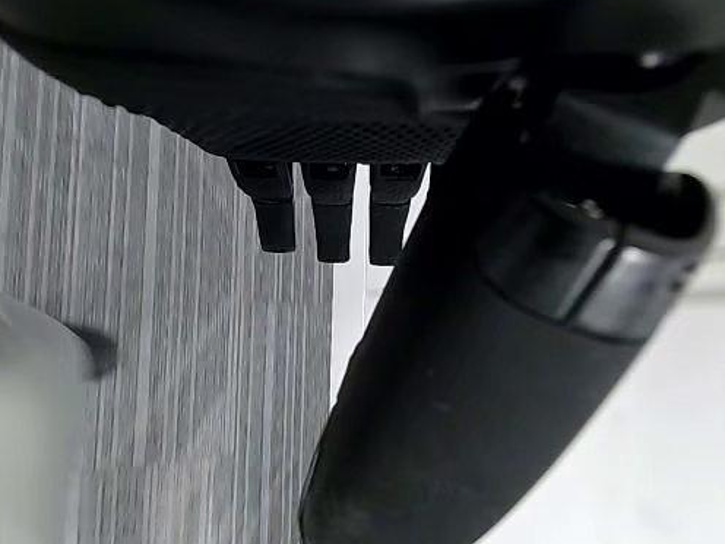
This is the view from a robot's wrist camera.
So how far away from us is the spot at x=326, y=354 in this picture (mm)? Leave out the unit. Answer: 707
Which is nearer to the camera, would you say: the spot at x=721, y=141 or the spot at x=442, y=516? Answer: spot at x=442, y=516
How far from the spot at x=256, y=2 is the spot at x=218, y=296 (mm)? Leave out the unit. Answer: 608
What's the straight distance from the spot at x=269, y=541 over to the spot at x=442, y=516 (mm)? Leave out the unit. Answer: 690
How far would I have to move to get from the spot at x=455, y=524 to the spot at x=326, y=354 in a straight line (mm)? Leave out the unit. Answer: 652
